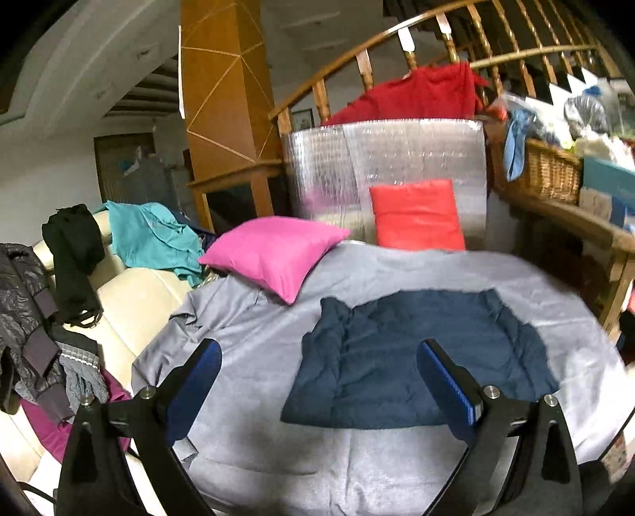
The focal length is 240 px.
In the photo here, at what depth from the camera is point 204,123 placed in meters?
0.915

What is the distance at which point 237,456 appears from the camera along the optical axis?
0.940ft

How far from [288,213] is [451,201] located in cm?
81.9

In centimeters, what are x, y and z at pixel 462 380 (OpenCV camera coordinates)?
(5.4, 4.1, 7.2)

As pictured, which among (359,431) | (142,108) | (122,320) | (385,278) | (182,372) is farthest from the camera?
(142,108)

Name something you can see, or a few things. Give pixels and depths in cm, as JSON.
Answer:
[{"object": "dark navy padded jacket", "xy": [383, 361], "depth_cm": 36.6}, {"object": "grey bed sheet", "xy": [254, 330], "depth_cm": 59.7}, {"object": "cream chair", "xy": [119, 301], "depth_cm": 51.8}, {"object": "red cushion", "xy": [416, 214], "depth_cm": 97.8}, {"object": "silver foil panel", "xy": [381, 167], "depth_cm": 105.6}, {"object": "pink pillow", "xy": [273, 250], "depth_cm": 70.5}]

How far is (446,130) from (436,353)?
116.9 centimetres

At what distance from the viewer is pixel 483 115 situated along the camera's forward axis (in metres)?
0.678

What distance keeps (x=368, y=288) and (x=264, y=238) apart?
353 millimetres

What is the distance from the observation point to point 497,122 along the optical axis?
1.981 feet

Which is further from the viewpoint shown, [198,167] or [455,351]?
[198,167]

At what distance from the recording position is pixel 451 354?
0.338 m

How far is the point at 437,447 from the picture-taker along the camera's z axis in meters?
0.252

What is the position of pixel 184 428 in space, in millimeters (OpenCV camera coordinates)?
(-49, 58, 66)

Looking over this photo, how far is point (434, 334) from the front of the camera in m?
0.389

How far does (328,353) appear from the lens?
405 millimetres

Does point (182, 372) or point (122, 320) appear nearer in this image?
point (182, 372)

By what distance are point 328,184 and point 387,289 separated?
681mm
